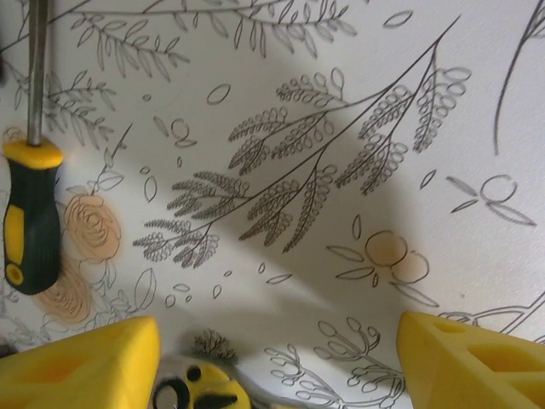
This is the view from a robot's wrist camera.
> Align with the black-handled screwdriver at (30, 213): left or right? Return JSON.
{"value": "left"}
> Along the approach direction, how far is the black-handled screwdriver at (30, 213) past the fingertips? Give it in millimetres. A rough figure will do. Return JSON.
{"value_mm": 34}
